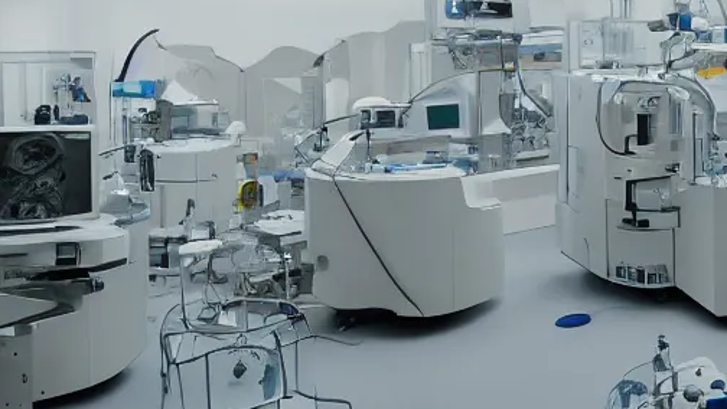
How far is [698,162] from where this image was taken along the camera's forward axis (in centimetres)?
411

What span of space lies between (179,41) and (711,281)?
6473mm

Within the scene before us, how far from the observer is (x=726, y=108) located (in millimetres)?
7877

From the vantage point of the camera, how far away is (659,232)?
4.32 meters

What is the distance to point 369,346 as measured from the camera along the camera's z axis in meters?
4.11

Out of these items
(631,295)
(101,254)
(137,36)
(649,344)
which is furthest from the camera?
(137,36)

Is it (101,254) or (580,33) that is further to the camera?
(580,33)

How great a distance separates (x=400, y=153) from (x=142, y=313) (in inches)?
92.2

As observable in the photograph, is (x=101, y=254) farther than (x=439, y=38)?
No

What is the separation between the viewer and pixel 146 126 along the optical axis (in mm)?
5801

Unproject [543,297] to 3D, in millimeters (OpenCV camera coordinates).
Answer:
(1202, 615, 4788)

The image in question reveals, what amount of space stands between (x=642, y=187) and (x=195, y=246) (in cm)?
261

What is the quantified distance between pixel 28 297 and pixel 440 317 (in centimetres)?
234

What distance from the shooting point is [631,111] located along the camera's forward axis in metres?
4.23

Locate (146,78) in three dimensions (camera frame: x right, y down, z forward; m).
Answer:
(-1.75, -1.05, 6.17)

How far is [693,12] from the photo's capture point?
4.21 m

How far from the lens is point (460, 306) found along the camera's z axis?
168 inches

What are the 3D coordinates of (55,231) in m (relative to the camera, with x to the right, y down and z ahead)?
(-1.28, 0.10, 3.30)

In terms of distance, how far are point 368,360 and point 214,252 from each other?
1.04 metres

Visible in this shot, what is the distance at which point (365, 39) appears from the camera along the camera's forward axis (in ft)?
25.4

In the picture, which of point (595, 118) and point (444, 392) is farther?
point (595, 118)

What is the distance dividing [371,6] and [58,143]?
6.03 m

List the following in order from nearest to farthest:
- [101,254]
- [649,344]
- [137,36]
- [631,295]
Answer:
[101,254], [649,344], [631,295], [137,36]
